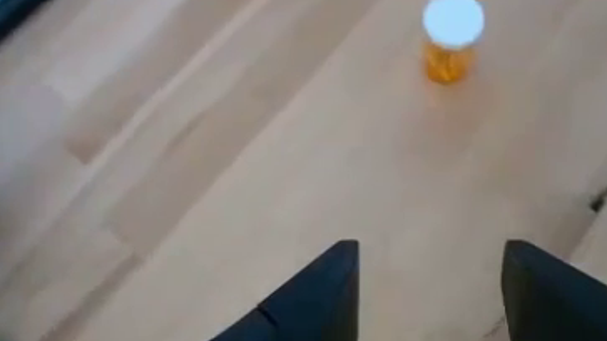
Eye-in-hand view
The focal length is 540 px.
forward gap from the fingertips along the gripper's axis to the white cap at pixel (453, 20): 31.4 cm
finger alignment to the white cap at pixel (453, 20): Right: 4.3 cm, then up: 2.8 cm
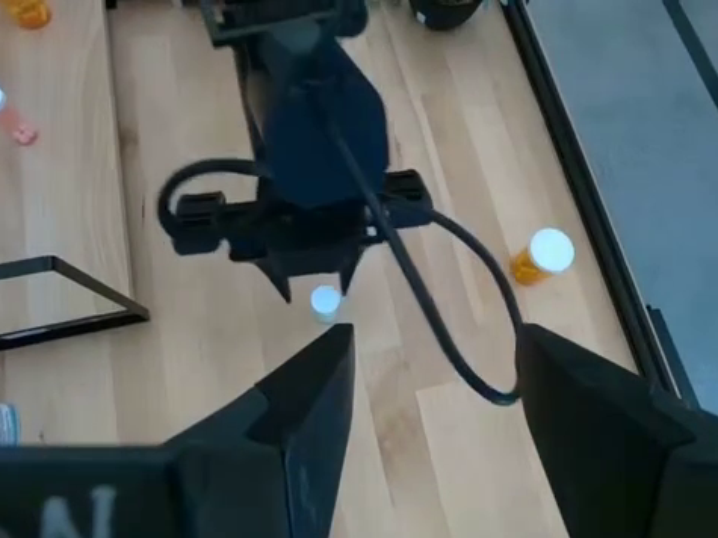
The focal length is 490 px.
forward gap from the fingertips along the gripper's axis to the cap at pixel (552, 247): 36.7 cm
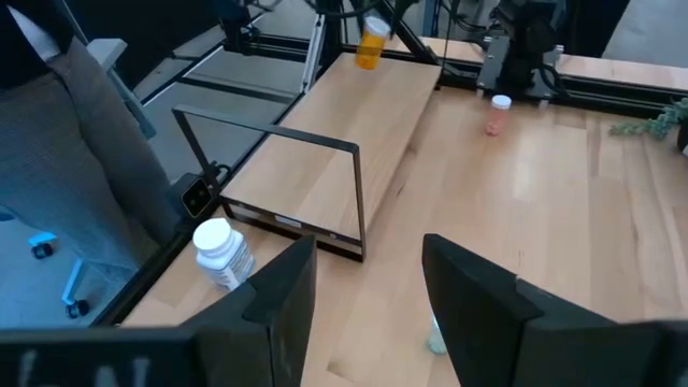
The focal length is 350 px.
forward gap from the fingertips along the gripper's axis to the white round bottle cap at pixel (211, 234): 22.6 cm
